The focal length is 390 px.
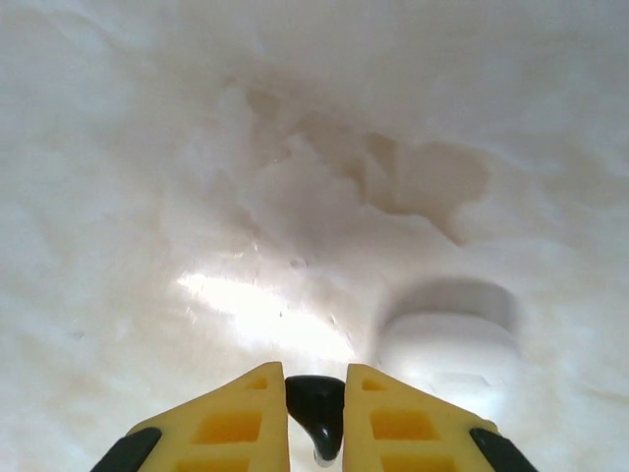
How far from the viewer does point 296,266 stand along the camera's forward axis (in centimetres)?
12.6

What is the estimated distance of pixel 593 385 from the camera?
5.62 inches

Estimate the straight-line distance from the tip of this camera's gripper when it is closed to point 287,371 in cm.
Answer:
4.9

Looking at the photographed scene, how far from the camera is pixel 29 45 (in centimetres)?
10.3

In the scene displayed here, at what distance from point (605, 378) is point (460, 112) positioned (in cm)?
11.4

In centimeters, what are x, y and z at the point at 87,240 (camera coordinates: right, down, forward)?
(-7.2, 0.0, 12.2)

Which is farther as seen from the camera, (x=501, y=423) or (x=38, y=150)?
(x=501, y=423)

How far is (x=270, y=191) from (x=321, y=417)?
6.4 cm

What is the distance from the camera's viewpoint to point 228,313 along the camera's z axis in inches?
5.18

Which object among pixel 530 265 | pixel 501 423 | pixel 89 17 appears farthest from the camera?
pixel 501 423

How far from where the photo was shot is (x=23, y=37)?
4.05 inches

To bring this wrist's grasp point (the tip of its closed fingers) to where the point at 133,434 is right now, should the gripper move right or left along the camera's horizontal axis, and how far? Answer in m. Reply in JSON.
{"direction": "left", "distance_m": 0.030}

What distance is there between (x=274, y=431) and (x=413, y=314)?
7.8cm

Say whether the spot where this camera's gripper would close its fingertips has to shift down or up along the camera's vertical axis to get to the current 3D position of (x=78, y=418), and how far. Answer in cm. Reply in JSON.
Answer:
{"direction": "down", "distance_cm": 3.3}

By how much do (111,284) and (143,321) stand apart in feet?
0.05

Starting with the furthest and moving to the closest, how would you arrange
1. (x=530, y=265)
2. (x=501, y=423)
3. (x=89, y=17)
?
(x=501, y=423) → (x=530, y=265) → (x=89, y=17)

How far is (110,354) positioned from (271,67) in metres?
0.11

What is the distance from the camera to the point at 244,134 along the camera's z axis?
11.2 centimetres

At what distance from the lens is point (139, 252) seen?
0.12 m

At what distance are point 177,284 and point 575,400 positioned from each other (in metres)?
0.15

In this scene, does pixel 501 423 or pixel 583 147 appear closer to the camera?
pixel 583 147

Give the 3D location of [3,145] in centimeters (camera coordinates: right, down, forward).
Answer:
(-9.1, -2.8, 11.2)

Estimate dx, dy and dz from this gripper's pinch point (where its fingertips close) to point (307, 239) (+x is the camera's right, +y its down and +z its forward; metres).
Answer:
(-0.003, -0.036, 0.029)

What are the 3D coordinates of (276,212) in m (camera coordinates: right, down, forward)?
(-0.012, -0.008, 0.120)

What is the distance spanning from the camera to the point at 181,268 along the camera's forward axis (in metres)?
0.13

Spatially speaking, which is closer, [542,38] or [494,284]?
[542,38]

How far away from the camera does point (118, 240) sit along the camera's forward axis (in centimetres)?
12.2
